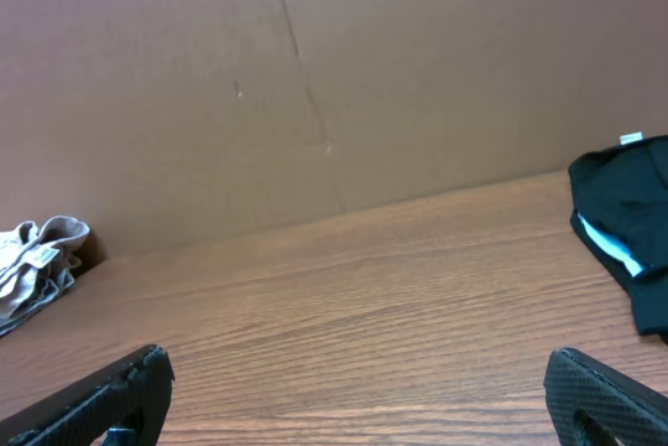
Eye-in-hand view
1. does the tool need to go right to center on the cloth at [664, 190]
Yes
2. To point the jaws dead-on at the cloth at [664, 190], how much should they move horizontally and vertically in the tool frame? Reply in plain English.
To center the cloth at [664, 190] on the tool axis, the gripper moves 0.306 m right and 0.066 m down.
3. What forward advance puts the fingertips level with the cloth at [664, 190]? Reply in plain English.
The gripper's remaining advance to be level with the cloth at [664, 190] is 0.306 m.
